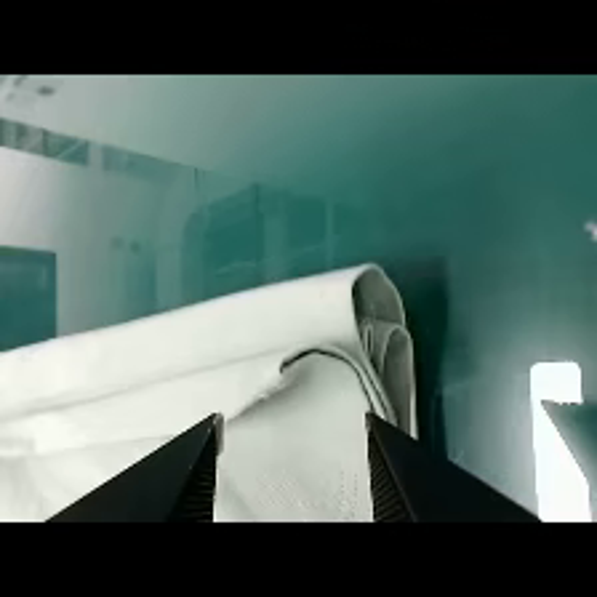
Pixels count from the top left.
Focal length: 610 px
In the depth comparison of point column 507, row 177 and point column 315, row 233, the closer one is point column 507, row 177.
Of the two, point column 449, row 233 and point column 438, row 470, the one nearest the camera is point column 438, row 470.
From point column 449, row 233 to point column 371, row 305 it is 0.037 m.
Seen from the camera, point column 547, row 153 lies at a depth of 0.191 m.
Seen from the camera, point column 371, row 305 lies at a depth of 0.214 m.
